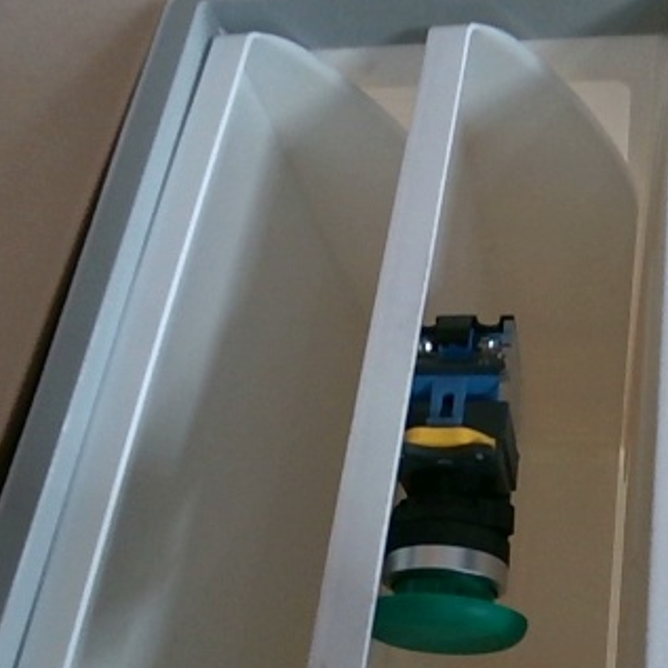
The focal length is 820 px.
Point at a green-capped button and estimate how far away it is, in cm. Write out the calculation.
Location: (454, 504)
Endpoints: (449, 317), (449, 654)
Size in pixels = 654 - 317 = 337 px
Physical size ≈ 7.9 cm
Depth = focal length × physical size / size in pixels = 820 × 7.9 / 337 = 19.2 cm
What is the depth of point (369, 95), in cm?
24.9
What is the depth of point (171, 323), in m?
0.21
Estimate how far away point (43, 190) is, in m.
0.20
